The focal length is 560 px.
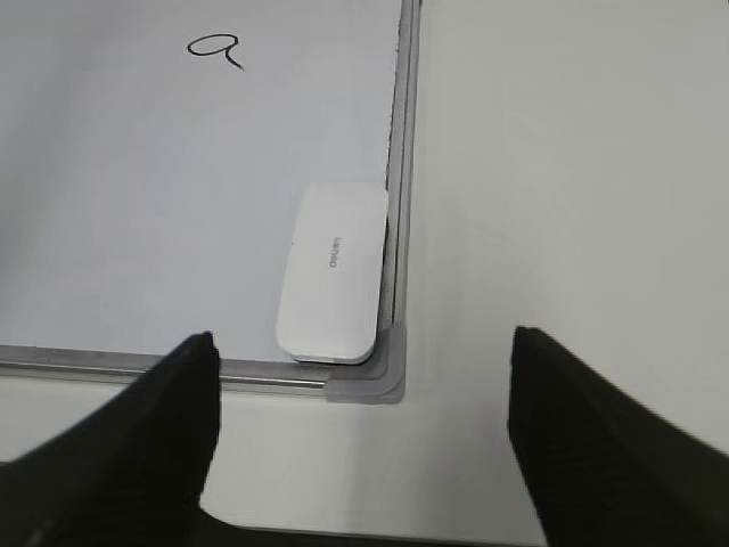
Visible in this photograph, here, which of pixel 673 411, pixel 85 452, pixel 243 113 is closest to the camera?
pixel 85 452

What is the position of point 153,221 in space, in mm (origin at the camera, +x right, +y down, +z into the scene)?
(-162, -24, 426)

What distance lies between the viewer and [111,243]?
16.47 inches

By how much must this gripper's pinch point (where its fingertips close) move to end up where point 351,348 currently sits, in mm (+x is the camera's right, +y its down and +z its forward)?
(-8, 32, 217)

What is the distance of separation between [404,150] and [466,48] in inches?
5.56

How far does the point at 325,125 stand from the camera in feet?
1.54

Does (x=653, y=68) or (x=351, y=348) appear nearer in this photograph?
(x=351, y=348)

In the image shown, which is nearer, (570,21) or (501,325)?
(501,325)

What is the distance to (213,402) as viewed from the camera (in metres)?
0.12

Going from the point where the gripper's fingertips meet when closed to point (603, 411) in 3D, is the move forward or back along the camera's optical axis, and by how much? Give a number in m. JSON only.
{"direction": "back", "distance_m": 0.036}

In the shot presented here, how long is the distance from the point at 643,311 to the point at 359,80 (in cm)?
29.7

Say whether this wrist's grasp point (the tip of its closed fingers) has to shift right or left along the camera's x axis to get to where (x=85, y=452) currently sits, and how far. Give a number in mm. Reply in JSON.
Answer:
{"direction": "left", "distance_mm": 37}

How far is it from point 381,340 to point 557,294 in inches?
4.89

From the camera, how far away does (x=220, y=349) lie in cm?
36.8

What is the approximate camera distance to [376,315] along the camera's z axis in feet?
1.14

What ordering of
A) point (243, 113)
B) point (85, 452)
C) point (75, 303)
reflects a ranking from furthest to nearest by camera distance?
point (243, 113) → point (75, 303) → point (85, 452)

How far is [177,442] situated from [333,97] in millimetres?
426

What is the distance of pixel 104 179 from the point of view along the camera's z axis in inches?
17.80

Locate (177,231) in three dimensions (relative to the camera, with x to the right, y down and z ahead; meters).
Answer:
(-0.142, -0.016, 0.420)

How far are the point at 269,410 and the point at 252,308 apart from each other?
7.1cm

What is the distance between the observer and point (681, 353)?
1.149ft

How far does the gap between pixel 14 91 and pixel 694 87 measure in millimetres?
600

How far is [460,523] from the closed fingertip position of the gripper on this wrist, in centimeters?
23.4

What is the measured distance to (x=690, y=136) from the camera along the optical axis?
1.456 ft

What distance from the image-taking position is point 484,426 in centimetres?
33.7

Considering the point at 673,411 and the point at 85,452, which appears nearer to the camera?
the point at 85,452

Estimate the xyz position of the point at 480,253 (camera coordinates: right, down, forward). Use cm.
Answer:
(8.1, 0.1, 39.9)
